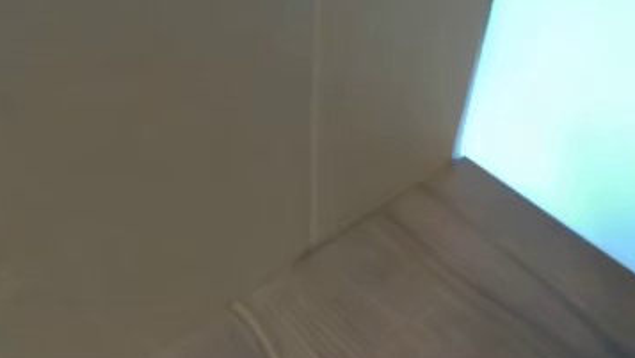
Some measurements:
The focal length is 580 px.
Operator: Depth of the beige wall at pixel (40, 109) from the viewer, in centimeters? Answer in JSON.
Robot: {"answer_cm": 34.4}
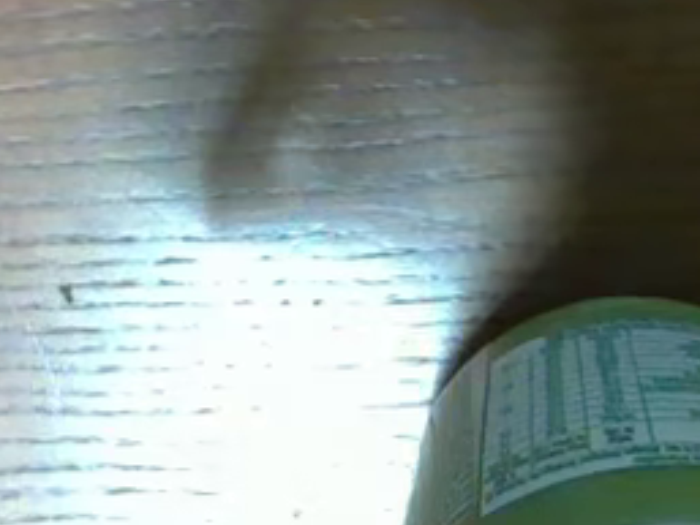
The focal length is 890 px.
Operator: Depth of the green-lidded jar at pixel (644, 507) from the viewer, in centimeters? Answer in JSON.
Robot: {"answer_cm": 8.3}
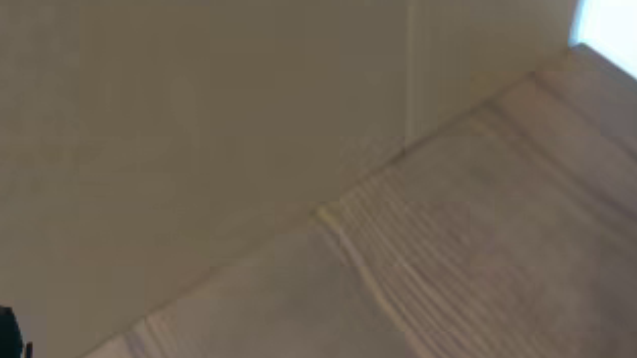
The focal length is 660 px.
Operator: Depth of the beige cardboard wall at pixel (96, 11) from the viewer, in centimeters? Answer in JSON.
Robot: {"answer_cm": 36.2}
